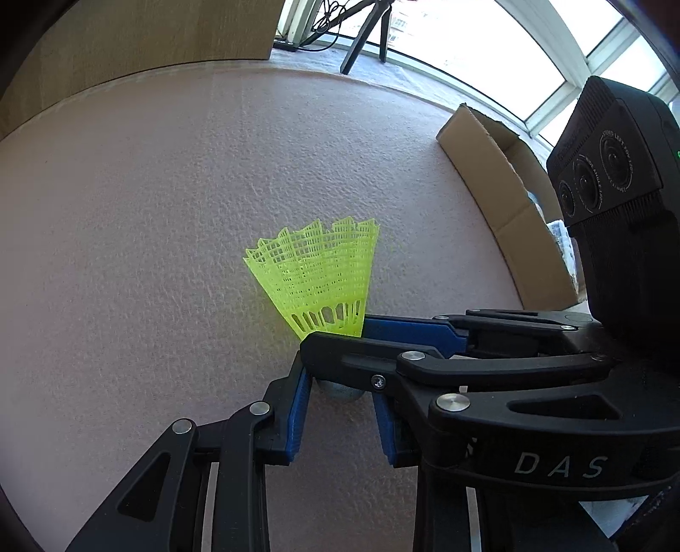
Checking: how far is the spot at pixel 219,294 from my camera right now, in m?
Roughly 0.137 m
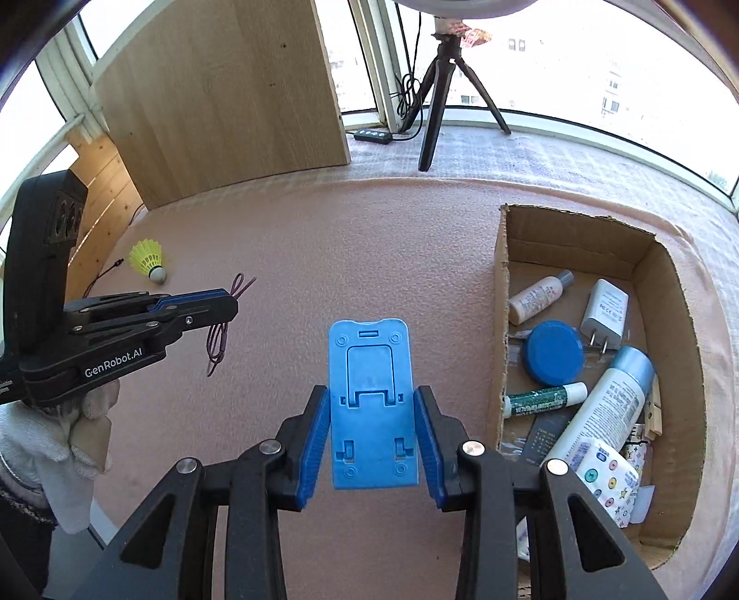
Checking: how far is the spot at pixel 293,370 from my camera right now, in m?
Roughly 0.232 m
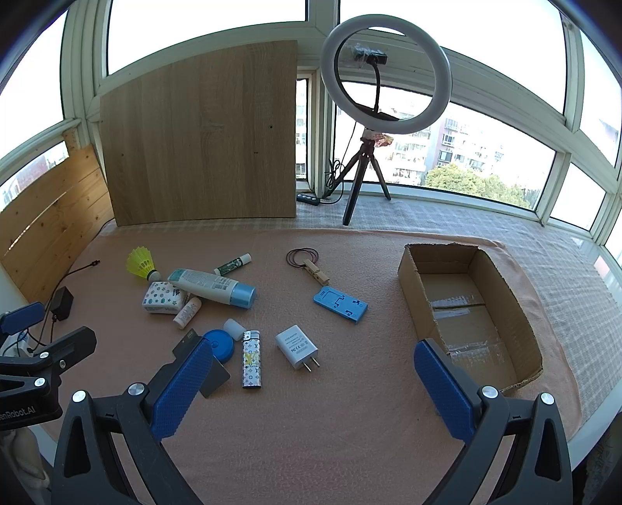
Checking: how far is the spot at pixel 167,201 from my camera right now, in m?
Roughly 0.506 m
